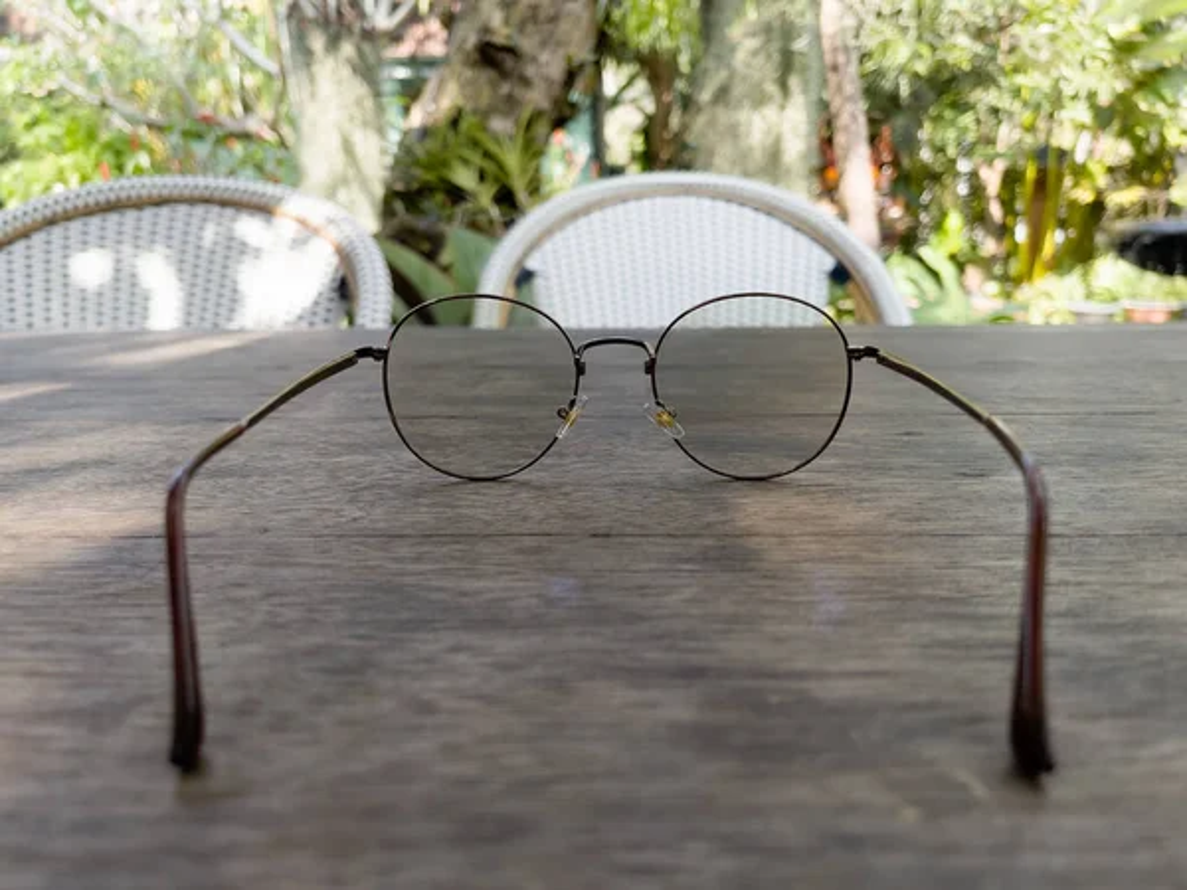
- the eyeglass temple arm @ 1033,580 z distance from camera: 252 millimetres
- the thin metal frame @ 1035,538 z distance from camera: 254 millimetres
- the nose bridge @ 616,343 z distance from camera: 415 millimetres
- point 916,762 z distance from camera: 256 millimetres
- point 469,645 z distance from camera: 287 millimetres
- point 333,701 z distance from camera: 271 millimetres
